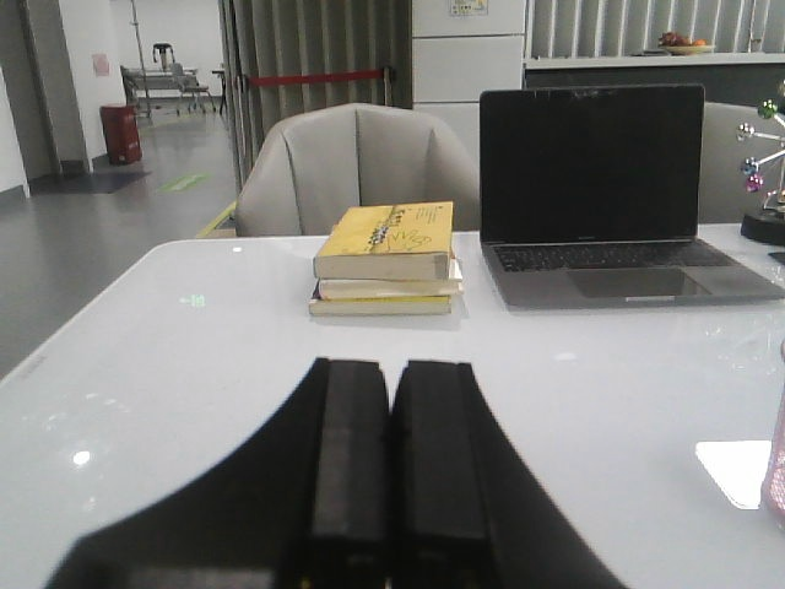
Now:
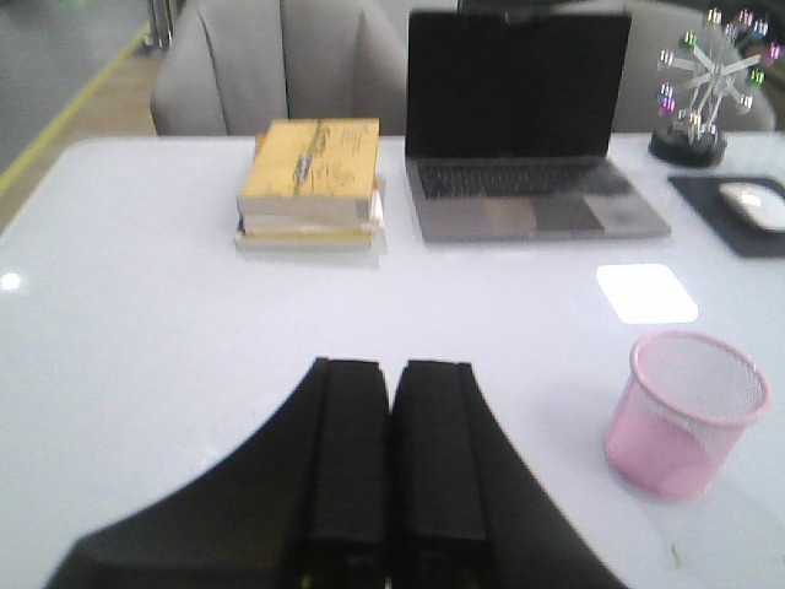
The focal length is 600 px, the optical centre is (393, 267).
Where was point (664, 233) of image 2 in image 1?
[782, 296]
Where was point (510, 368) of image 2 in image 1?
[625, 419]
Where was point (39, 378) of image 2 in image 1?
[99, 423]
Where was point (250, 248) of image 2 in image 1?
[326, 314]
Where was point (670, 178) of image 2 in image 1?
[772, 254]
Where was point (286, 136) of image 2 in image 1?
[362, 216]
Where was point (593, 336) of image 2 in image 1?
[720, 390]
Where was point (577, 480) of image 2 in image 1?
[733, 535]
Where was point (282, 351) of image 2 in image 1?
hidden
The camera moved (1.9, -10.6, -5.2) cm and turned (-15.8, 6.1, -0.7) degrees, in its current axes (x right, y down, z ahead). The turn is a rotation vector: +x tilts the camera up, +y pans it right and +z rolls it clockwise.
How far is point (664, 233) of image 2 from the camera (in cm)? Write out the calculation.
In image 1: (782, 296)
Lens distortion: small
With the camera's turn undone = (782, 296) rotated by (15.8, -6.1, 0.7) degrees = (705, 136)
Parallax in y = 136 - 233 = -97 px
Pixels from centre = 136 - 267 = -131 px
Depth = (focal length * move down - pixels from centre * move ahead) / parallax = (600 * (-10.6) - (-131) * (-5.2)) / (-97) = (-6360 - 681.2) / (-97) = -7041.2 / (-97) = 72.6 cm
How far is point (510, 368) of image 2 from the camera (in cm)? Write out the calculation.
In image 1: (625, 419)
Lens distortion: small
With the camera's turn undone = (625, 419) rotated by (15.8, -6.1, 0.7) degrees = (547, 250)
Parallax in y = 250 - 368 = -118 px
Pixels from centre = 250 - 267 = -17 px
Depth = (focal length * move down - pixels from centre * move ahead) / parallax = (600 * (-10.6) - (-17) * (-5.2)) / (-118) = (-6360 - 88.4) / (-118) = -6448.4 / (-118) = 54.6 cm
